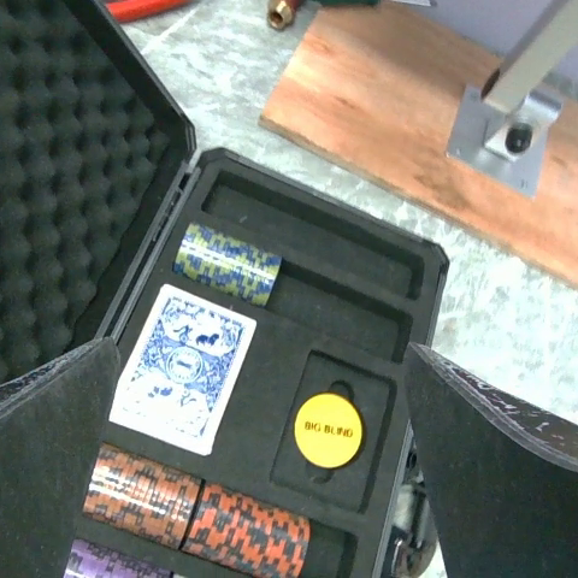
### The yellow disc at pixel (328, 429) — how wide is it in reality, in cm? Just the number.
4.9

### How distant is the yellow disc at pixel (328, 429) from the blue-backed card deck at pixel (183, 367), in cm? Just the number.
10.7

